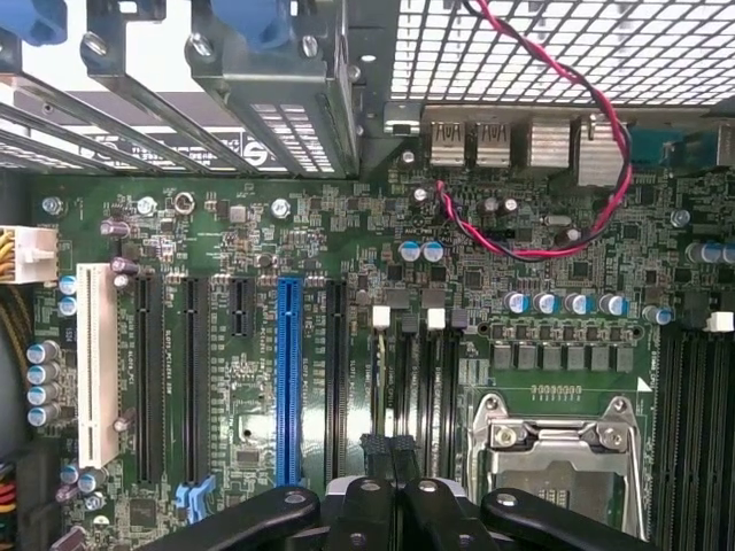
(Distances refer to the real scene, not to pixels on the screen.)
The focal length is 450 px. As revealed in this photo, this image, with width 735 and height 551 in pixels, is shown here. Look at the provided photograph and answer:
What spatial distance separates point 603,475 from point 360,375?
0.377 ft

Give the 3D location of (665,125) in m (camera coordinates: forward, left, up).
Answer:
(0.170, -0.113, 0.059)

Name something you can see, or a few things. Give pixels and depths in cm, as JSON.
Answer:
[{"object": "processor socket", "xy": [551, 450], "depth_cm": 19.0}]

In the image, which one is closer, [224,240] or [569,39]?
[569,39]

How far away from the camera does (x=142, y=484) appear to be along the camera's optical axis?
0.20m

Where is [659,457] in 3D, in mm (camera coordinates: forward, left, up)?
(196, -129, -78)

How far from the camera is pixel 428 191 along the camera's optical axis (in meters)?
0.19

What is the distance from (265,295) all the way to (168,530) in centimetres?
11.7

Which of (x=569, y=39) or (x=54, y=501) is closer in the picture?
(x=569, y=39)

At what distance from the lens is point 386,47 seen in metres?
0.12

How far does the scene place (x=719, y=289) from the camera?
0.20 meters

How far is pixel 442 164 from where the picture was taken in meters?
0.18

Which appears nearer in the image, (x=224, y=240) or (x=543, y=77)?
(x=543, y=77)

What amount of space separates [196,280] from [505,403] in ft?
0.47

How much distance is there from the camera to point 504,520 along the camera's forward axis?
9.5 cm

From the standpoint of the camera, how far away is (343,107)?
0.11 meters

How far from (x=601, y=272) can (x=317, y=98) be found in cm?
15.4

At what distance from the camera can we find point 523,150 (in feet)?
0.57
